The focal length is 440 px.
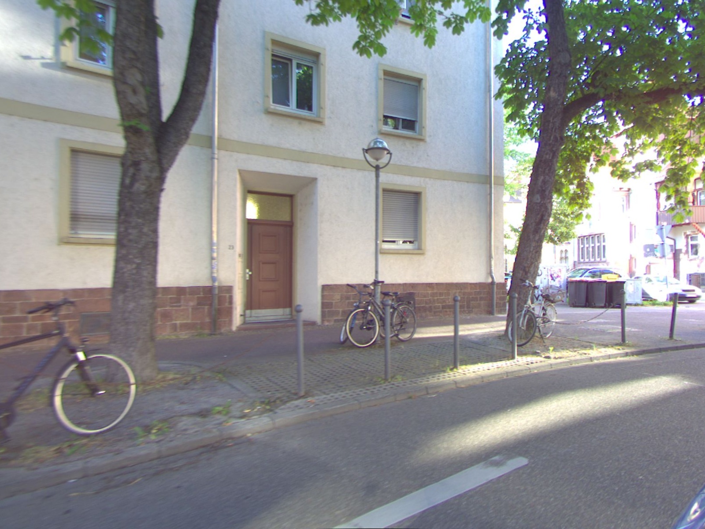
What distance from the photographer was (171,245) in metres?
8.92

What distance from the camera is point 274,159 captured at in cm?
1008

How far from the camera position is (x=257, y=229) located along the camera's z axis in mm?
10623

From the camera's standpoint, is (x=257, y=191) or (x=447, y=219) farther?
(x=447, y=219)

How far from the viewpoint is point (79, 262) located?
8.07 metres

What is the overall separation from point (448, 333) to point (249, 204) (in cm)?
546

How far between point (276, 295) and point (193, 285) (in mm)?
2227

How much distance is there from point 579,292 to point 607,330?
7369mm

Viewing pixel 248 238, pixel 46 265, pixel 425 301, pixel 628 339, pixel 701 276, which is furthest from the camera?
pixel 701 276

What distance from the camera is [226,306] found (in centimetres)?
940

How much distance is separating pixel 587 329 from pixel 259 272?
7732 mm

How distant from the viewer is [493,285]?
12560 millimetres

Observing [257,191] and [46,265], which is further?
[257,191]

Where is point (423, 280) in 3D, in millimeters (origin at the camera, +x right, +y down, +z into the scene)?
(1945, 420, 11868)

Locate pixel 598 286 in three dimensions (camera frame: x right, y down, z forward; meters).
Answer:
(9.38, 0.82, 16.23)

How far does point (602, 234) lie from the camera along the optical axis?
41.0 metres

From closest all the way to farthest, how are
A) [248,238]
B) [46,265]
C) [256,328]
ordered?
[46,265] → [256,328] → [248,238]

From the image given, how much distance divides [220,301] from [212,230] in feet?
4.78

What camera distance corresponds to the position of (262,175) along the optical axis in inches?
398

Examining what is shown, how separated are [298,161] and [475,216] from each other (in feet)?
17.7

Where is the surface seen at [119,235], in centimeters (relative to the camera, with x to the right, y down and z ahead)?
(-276, -34, 533)

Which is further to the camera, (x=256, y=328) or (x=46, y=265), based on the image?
(x=256, y=328)

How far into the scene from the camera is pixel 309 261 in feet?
35.1
